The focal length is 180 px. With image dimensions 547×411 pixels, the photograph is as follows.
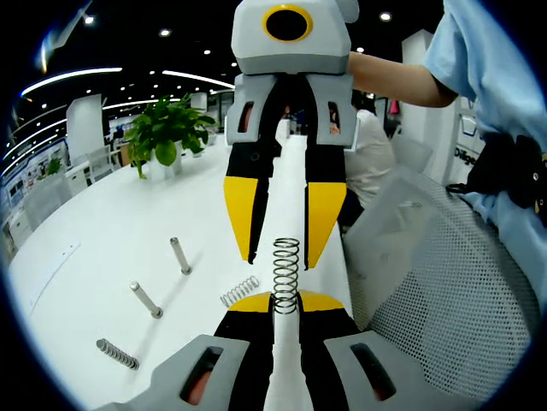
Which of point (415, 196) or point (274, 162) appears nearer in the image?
point (415, 196)

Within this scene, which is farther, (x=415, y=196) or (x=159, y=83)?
(x=159, y=83)

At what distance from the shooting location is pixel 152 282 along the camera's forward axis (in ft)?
0.653

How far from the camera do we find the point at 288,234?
0.317m

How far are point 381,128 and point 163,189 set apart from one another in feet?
3.178

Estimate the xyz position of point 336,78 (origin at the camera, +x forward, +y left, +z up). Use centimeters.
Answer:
(9.8, -3.8, 9.0)

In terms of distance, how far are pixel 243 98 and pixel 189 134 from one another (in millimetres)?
529

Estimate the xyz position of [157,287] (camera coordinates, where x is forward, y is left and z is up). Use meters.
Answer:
(0.193, 0.173, -0.112)

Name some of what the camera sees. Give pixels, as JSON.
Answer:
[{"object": "spring", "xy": [286, 269]}]

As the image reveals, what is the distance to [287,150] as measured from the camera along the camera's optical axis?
96.4 cm

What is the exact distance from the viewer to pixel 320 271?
243 millimetres

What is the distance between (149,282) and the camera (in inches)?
7.71

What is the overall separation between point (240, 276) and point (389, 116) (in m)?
3.266

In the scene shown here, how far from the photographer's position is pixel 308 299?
0.092m

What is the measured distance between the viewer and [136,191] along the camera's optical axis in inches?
18.64

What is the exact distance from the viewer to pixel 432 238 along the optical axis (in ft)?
0.519

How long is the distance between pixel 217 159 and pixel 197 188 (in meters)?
0.336
